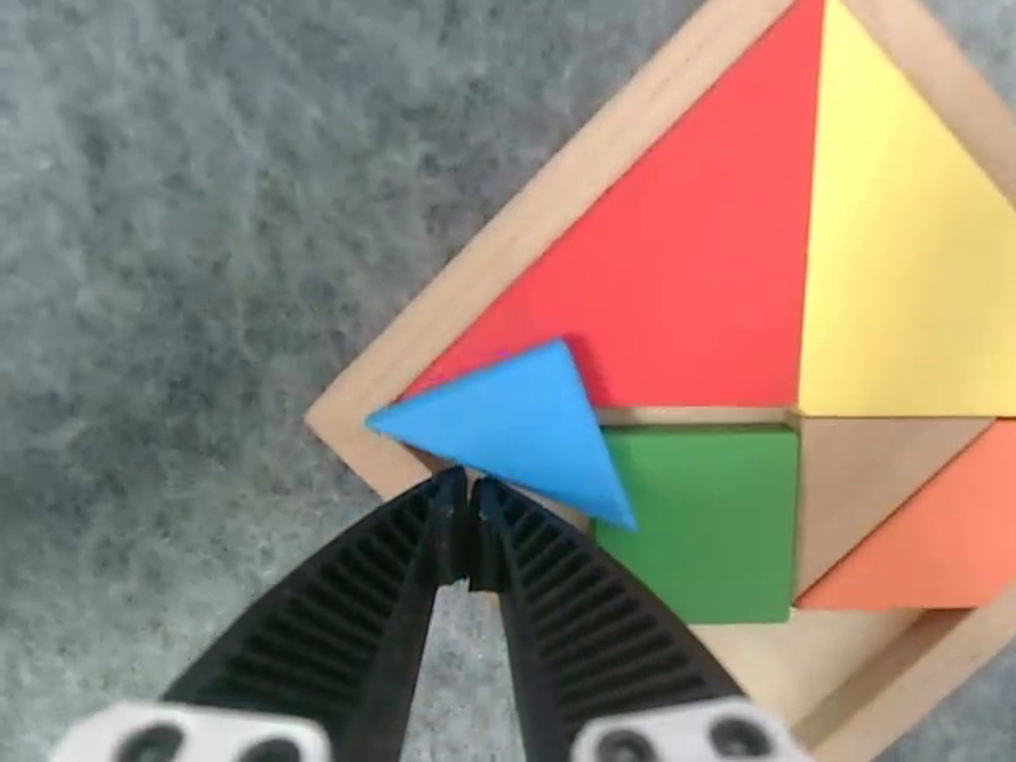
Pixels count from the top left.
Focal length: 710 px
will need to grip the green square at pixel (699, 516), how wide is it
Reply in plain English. Approximately 36mm.
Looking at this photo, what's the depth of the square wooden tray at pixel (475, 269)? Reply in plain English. Maybe 122mm.
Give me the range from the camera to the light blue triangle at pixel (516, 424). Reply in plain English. Approximately 124mm.
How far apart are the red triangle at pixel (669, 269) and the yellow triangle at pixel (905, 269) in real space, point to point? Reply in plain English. Just about 40mm.
